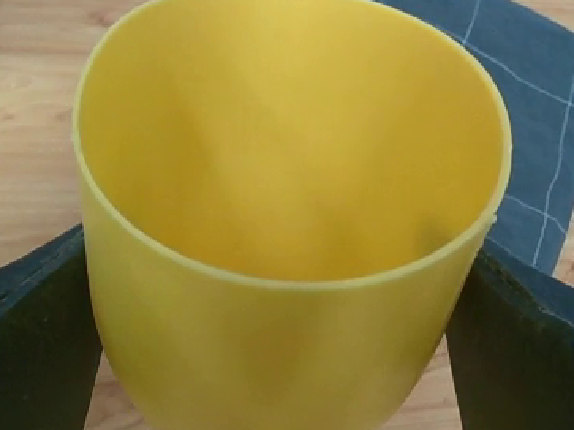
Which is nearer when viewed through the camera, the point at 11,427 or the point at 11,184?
the point at 11,427

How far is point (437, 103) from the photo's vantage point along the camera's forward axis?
12.8 cm

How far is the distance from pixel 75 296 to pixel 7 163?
0.263 metres

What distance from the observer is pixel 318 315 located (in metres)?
0.085

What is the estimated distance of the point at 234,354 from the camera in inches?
3.67

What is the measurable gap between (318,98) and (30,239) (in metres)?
0.242

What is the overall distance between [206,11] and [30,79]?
0.290 meters

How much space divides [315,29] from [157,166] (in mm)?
48

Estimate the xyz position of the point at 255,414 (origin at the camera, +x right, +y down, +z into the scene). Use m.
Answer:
(-0.005, 0.033, 0.105)

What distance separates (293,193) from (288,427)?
0.070 meters

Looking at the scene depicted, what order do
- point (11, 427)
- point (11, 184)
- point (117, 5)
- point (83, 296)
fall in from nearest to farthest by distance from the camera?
point (11, 427) < point (83, 296) < point (11, 184) < point (117, 5)

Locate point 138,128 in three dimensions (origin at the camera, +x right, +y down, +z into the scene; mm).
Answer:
(-32, -18, 131)

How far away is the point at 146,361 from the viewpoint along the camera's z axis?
10.6 centimetres

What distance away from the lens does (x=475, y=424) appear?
4.77 inches

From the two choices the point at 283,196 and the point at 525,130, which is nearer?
the point at 283,196

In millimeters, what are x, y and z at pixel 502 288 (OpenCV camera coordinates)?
(36, 12, 103)

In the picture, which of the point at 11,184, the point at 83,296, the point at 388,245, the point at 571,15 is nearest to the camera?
the point at 83,296

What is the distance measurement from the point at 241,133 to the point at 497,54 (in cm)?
31.1

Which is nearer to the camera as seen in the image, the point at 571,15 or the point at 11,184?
the point at 11,184

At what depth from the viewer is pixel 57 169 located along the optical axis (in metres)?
0.356

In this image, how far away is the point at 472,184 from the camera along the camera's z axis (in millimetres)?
117

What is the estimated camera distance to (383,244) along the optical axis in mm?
155

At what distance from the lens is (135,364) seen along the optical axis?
11.0 cm
